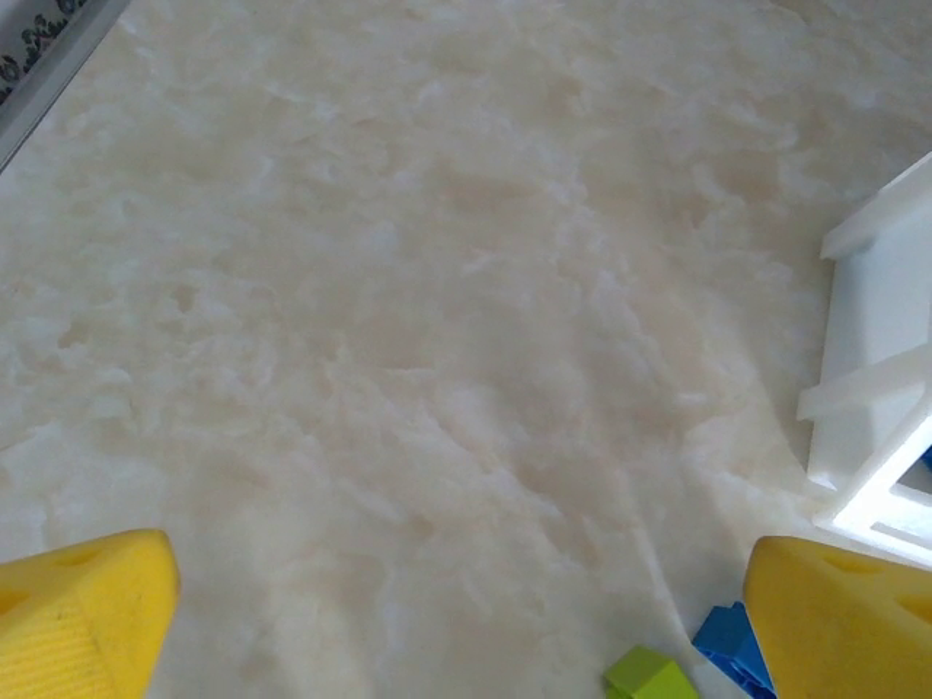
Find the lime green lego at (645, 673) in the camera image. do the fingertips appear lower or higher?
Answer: higher
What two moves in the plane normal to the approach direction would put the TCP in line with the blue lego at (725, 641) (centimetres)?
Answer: 10.0 centimetres right, 11.8 centimetres down
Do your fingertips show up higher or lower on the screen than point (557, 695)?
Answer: higher
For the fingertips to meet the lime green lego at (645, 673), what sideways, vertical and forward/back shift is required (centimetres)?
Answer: 6.7 centimetres right, 12.0 centimetres down, 6.4 centimetres forward
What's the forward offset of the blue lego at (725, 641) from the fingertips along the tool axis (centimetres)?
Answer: around 7.5 centimetres
